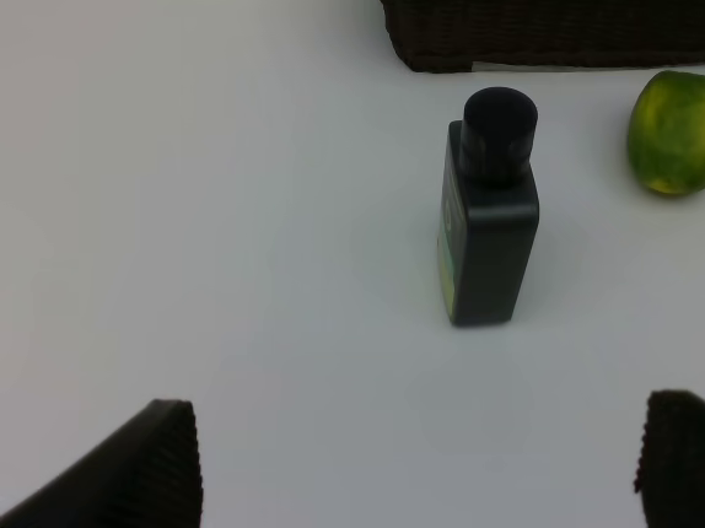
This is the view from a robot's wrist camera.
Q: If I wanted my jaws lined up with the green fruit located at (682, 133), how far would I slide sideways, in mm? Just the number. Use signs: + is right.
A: 162
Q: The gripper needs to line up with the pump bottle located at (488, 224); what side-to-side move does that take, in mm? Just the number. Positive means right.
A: 38
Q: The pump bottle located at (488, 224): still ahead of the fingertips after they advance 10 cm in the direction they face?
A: yes
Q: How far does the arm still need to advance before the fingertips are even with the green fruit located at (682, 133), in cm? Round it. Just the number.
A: 32
